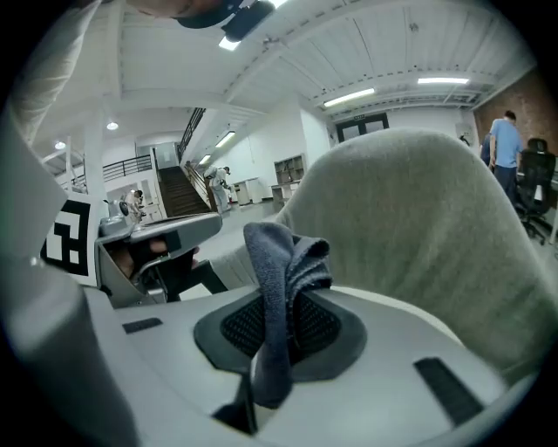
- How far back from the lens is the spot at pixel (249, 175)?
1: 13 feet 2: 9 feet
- 1
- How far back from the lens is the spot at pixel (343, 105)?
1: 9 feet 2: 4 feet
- 1
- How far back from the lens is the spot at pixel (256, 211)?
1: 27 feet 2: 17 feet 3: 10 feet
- 3
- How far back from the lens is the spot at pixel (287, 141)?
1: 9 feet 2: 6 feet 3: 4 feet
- 1
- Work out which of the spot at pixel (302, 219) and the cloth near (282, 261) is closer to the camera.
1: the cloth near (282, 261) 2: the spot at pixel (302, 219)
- 1
